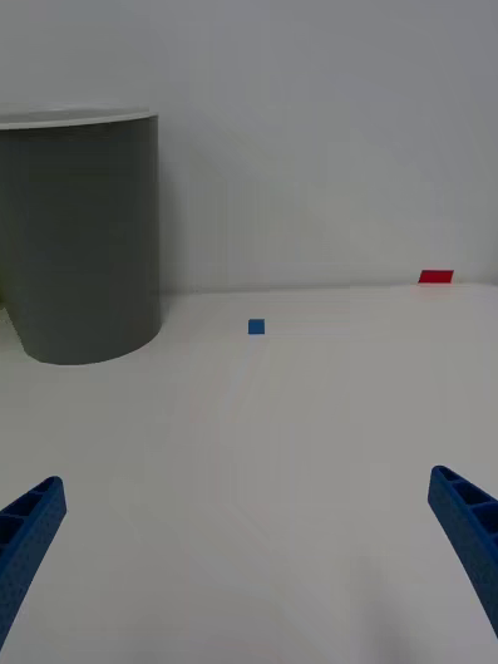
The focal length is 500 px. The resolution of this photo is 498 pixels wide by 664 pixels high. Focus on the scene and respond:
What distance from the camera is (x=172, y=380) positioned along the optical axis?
0.47 metres

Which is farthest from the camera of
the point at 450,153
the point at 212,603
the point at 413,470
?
the point at 450,153

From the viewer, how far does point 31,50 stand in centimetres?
52.7

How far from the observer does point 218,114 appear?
1.847ft

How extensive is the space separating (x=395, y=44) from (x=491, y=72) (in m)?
0.11

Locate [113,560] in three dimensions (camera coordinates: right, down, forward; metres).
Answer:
(-0.081, 0.136, 0.287)

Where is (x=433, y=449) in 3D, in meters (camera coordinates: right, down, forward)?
(0.139, 0.089, 0.369)

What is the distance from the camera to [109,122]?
0.40 metres

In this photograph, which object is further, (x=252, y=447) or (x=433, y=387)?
(x=433, y=387)

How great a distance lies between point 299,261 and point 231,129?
0.595ft

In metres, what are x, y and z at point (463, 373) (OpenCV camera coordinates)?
(0.202, 0.039, 0.464)

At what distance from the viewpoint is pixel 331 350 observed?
1.668ft

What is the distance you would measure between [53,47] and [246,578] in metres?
0.55

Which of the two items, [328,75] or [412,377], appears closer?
[412,377]

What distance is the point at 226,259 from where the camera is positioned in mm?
642

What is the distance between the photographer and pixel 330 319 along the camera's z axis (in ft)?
1.89

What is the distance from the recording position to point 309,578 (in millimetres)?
275

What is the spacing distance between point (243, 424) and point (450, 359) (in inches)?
8.87

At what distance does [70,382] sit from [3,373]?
3.05 inches

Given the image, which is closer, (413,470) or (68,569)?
(68,569)

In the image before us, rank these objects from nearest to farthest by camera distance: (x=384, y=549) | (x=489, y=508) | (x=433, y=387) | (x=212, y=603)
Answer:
(x=489, y=508)
(x=212, y=603)
(x=384, y=549)
(x=433, y=387)

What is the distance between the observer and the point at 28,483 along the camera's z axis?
1.136 ft

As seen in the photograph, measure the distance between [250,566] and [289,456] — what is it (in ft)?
0.33
